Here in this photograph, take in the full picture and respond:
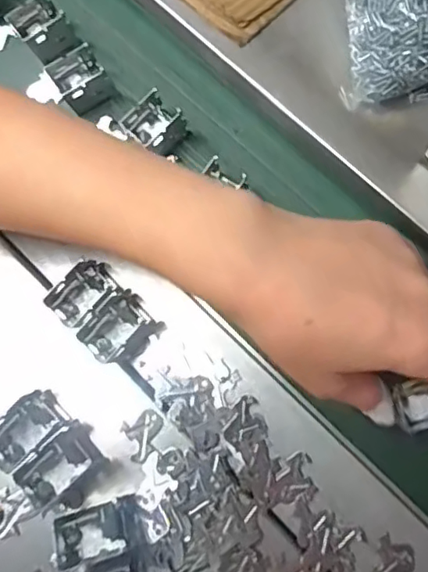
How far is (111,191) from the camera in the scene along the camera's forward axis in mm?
235

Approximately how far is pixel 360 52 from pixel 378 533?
0.251 meters

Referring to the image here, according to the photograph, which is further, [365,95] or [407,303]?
[365,95]

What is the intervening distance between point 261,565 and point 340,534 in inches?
1.62

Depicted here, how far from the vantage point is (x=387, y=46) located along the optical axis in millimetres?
283

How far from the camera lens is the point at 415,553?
12.11 inches

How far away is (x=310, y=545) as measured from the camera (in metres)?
0.311

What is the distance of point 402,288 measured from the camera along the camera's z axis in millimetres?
246

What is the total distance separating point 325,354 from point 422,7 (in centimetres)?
17.9

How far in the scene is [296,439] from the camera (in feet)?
1.054

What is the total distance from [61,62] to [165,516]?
0.253 m

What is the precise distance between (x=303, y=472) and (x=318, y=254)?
0.433 ft

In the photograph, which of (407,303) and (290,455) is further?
(290,455)

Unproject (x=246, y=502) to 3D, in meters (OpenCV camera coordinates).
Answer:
(0.019, 0.103, 0.313)

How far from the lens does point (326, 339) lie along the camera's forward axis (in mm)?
241

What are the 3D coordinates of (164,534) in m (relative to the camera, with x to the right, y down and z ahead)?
(-0.021, 0.114, 0.312)

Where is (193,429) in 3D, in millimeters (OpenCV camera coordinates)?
(-8, 70, 322)

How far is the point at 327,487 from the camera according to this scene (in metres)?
0.316

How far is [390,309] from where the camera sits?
9.57 inches

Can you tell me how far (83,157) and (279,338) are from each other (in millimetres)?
108
